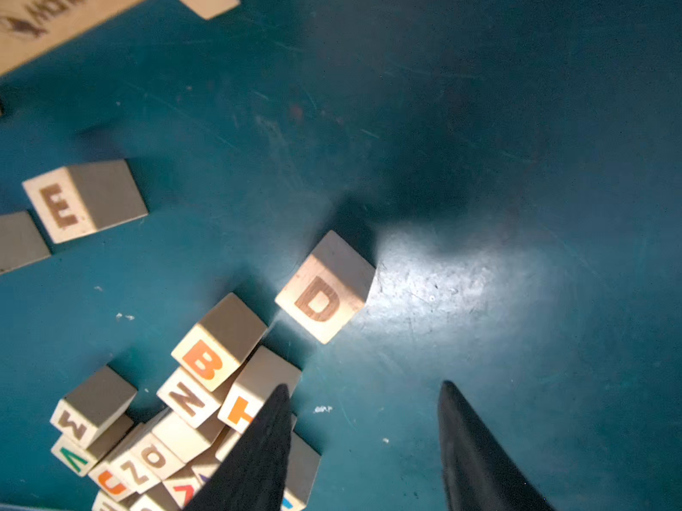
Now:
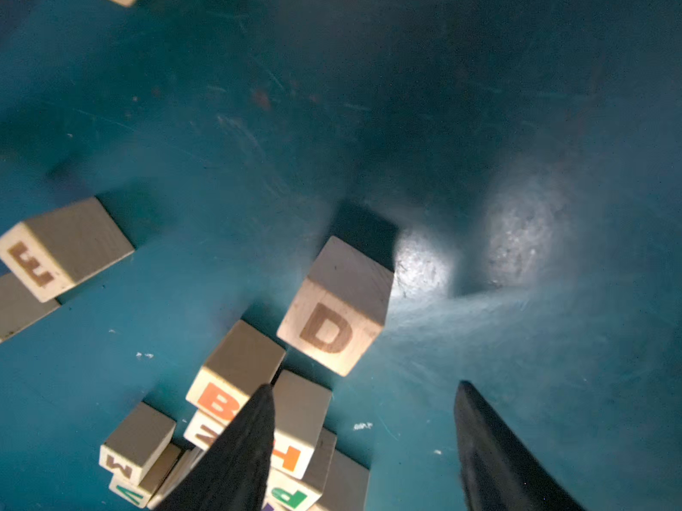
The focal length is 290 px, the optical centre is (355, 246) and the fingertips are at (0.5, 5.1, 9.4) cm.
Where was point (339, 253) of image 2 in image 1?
[336, 243]
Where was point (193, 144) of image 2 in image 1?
[230, 134]
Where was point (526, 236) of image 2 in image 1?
[480, 255]
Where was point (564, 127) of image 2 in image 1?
[515, 179]
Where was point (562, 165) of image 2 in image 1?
[510, 206]
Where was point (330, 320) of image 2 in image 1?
[323, 293]
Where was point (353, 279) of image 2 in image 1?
[345, 264]
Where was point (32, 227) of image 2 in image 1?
[72, 172]
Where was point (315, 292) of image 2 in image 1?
[316, 267]
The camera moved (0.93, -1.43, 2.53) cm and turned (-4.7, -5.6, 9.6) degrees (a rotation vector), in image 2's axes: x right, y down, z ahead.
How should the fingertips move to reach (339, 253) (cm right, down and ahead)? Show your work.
In image 1: (336, 243)
Lens distortion: small
Corrected for the turn = (336, 243) rotated by (4.7, 5.6, -9.6) degrees = (362, 220)
Disparity in y = 220 - 253 = -33 px
Pixels from centre = 220 - 246 = -26 px
Depth = (focal length × move down - pixels from centre × move ahead) / disparity = (290 × (-1.43) - (-26) × 2.53) / (-33) = (-414.7 - (-65.78)) / (-33) = -348.92 / (-33) = 10.6 cm
Right of the camera = (x - centre x) × depth / focal length = (339 - 355) × 10.6 / 290 = -0.6 cm
Down from the camera = (y - centre y) × depth / focal length = (253 - 246) × 10.6 / 290 = 0.3 cm
Offset = (right, down, depth) - fingertips = (-0.6, 0.3, 10.6) - (0.5, 5.1, 9.4) = (-1.1, -4.8, 1.2) cm
Between the fingers? no
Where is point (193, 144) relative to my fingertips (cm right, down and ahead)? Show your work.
In image 1: (230, 134)
Lens distortion: small
Corrected for the turn = (230, 134) rotated by (4.7, 5.6, -9.6) degrees = (240, 131)
Disparity in x = 240 - 193 = 47 px
Pixels from centre = 240 - 355 = -115 px
Depth = (focal length × move right - pixels from centre × move ahead) / disparity = (290 × 0.93 - (-115) × 2.53) / 47 = (269.7 - (-290.95)) / 47 = 560.65 / 47 = 11.9 cm
Right of the camera ≈ -6.7 cm
Down from the camera ≈ -3.9 cm
Offset = (right, down, depth) - fingertips = (-6.7, -3.9, 11.9) - (0.5, 5.1, 9.4) = (-7.2, -9.0, 2.5) cm
Between the fingers? no
